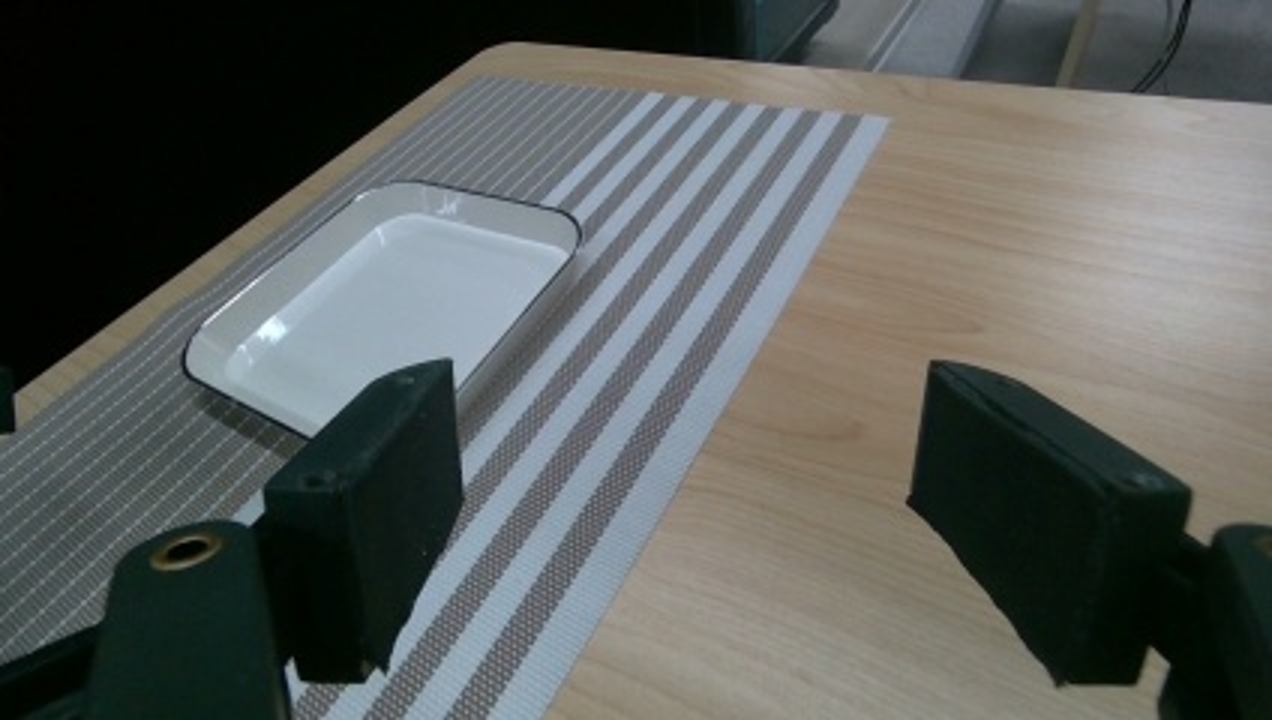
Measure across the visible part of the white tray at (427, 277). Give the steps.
True size ≈ 15.0 cm
Edge pixels: (273, 415), (527, 205)
Size in pixels = √((527 - 273)² + (415 - 205)²) = 330 px
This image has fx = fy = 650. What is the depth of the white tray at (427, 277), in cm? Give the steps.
Depth = focal length × true size / size in pixels = 650 × 15.0 / 330 = 29.5 cm
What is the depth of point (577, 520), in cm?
22.1
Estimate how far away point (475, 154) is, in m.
0.40
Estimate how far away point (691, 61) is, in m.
0.43
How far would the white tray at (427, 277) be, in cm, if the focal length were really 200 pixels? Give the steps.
Depth = focal length × true size / size in pixels = 200 × 15.0 / 330 = 9.1 cm
